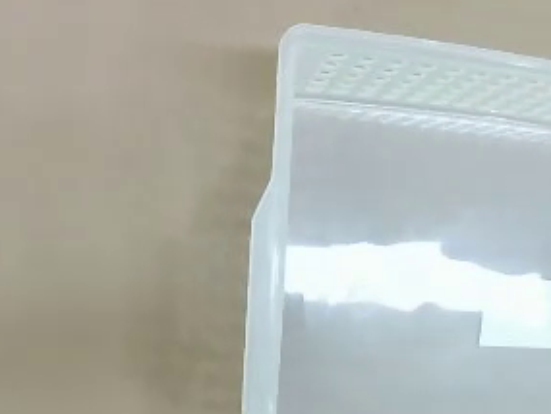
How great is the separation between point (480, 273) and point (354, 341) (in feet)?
0.234

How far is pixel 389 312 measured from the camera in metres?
0.327

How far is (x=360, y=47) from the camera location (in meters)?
0.253

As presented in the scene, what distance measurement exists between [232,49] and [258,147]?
0.048 metres

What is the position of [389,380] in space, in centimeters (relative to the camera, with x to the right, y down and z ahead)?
(5.5, 8.3, 32.7)

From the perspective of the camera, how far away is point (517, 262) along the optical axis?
0.337 meters

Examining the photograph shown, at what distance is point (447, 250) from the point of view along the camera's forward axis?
332 millimetres

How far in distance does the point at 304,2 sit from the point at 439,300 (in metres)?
0.157

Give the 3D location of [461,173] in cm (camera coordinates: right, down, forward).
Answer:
(9.0, -1.7, 33.3)

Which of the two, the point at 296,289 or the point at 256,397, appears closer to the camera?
the point at 256,397

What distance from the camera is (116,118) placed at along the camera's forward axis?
313 millimetres

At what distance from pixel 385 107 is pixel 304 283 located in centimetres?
9.2

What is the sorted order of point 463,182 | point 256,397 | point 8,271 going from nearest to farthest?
point 256,397 → point 8,271 → point 463,182

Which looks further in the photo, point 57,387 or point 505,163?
point 505,163

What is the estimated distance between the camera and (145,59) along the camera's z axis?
31.5 centimetres

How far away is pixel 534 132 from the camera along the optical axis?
340 millimetres

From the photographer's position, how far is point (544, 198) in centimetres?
33.9

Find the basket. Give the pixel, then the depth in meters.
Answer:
[265, 293], 0.249 meters
